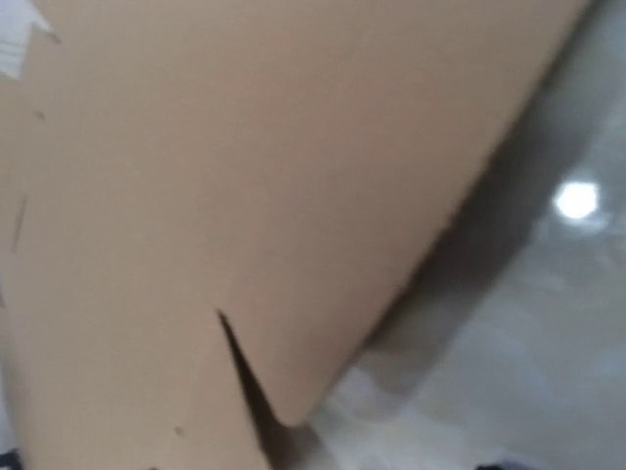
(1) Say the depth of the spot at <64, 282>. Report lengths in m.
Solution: 0.281 m
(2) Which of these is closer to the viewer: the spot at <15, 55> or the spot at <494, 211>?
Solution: The spot at <494, 211>
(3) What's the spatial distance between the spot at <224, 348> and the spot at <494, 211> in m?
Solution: 0.094 m
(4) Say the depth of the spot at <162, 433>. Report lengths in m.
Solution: 0.186 m
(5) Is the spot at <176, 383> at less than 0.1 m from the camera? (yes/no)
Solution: No
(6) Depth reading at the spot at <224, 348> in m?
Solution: 0.153 m
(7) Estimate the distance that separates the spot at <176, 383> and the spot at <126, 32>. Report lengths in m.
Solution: 0.171 m
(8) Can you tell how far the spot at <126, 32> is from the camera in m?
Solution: 0.232 m
